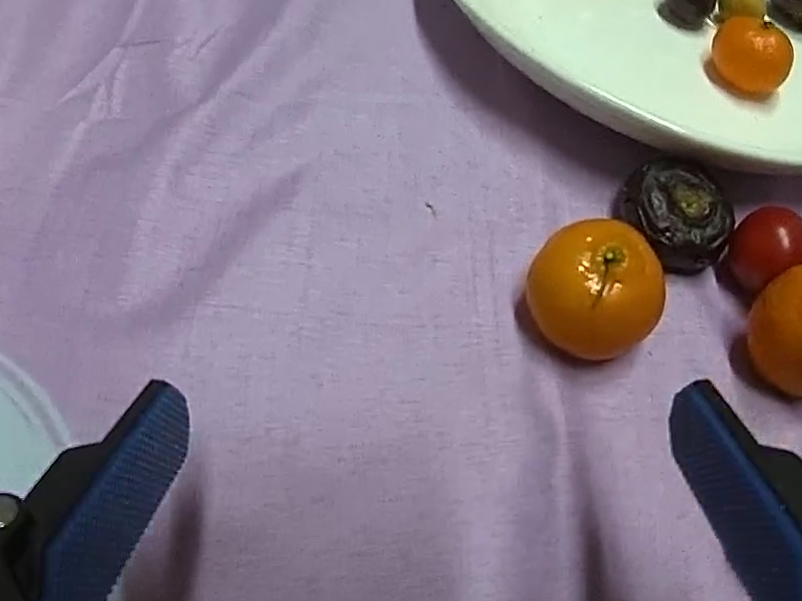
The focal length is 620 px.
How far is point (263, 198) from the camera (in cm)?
20.2
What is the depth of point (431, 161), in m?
0.22
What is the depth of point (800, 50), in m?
0.28
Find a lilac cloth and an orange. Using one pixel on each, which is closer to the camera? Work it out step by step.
Lilac cloth: at (190, 125), depth ≈ 21.9 cm
Orange: at (595, 287), depth ≈ 15.8 cm
Compare the depths: 15.8 < 21.9
Answer: orange
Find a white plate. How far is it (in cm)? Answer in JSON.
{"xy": [589, 35], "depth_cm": 26.2}
